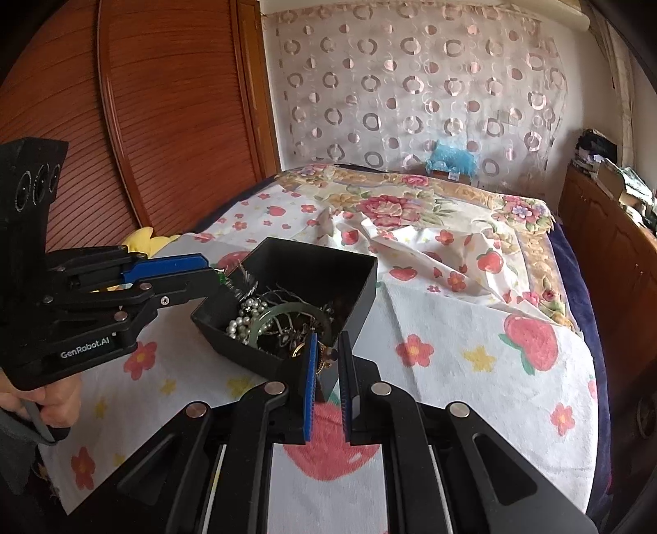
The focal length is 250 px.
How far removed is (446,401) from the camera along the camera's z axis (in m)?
0.174

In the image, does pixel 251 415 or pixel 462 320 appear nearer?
pixel 251 415

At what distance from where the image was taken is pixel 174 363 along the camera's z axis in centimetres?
22.2

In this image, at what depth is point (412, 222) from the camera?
90.8 cm

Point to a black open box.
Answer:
(361, 284)

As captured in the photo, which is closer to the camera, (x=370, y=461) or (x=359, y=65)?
(x=370, y=461)

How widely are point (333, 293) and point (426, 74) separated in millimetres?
1885

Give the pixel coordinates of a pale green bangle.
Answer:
(288,314)

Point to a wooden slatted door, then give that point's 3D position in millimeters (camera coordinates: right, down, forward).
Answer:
(164, 123), at (-616, -580, 679)

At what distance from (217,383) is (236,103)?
4.122 ft

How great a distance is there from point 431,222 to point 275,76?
1.897 meters

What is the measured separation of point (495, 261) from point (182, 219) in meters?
1.109

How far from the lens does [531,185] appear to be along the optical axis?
1.352 meters

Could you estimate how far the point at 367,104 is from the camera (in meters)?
1.587

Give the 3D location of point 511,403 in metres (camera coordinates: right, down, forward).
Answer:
(0.161, 0.111, 0.157)

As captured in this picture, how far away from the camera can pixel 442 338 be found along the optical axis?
0.222 meters

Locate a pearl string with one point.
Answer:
[242, 325]

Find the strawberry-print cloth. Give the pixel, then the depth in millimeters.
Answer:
(452, 390), 181 millimeters

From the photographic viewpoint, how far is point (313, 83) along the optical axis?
1606 mm

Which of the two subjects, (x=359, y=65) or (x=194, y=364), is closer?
(x=194, y=364)

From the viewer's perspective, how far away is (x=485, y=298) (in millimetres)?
494

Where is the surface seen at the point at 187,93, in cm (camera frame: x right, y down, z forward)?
(-56.8, -74.4, 70.7)
